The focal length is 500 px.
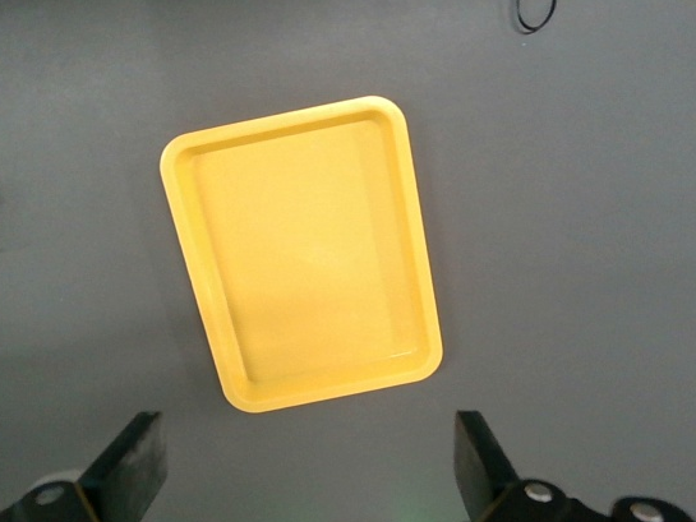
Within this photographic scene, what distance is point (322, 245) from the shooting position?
1.890 feet

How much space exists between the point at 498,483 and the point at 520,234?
510mm

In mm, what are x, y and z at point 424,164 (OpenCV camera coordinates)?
(86, -110, 561)

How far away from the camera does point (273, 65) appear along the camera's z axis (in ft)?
1.726

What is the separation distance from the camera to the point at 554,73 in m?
0.545

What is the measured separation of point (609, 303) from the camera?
2.025 feet

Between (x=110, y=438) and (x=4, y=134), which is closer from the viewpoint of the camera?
(x=4, y=134)

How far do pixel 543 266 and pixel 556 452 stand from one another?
0.859 ft

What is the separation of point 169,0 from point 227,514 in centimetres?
63.6

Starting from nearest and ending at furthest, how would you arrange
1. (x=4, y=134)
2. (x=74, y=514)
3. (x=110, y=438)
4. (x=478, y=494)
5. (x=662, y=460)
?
(x=74, y=514)
(x=478, y=494)
(x=4, y=134)
(x=110, y=438)
(x=662, y=460)

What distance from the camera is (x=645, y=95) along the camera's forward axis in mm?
557

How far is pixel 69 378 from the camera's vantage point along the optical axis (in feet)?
1.969

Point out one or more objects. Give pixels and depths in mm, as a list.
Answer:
- yellow tray [181, 183]: 527 mm

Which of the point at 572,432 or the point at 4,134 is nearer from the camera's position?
the point at 4,134

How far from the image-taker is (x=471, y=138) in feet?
1.830

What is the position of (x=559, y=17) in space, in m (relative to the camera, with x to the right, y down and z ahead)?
(0.228, -0.263, 0.531)

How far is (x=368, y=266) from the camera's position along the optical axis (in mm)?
585

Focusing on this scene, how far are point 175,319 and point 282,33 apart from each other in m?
0.349
